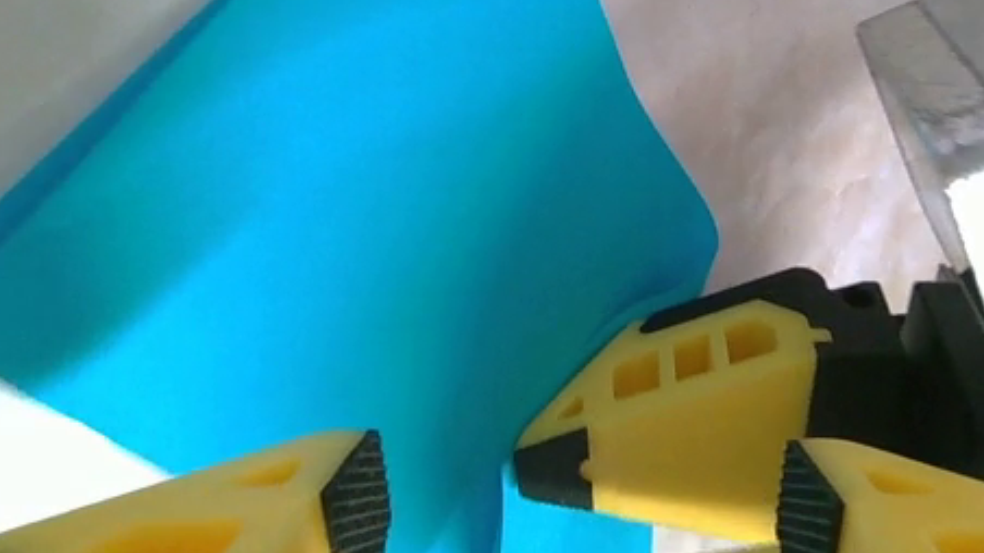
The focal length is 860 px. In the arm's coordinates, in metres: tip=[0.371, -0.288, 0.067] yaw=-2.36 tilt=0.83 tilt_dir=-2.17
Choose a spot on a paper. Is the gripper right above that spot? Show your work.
Paper: pixel (377, 136)
Going straight down, the gripper lands at: (322, 315)
Offset right in the image ≈ 0.012 m
Offset up in the image ≈ 0.026 m
Image right, in the arm's axes = (cos(yaw), sin(yaw)) = (cos(-2.36), sin(-2.36)) = (-0.710, -0.704)
Image up, in the arm's axes = (-sin(yaw), cos(yaw)) = (0.704, -0.710)
Move = offset right × image right + offset up × image up = 0.012 × (-0.710, -0.704) + 0.026 × (0.704, -0.710) = (0.010, -0.027) m
Target = tip + move = (0.371, -0.288) + (0.010, -0.027) = (0.381, -0.315) m
Distance to move = √(0.010² + (-0.027)²) = 0.029 m
Lined up (within 0.02 m)? 0.029 ≥ 0.02, so no
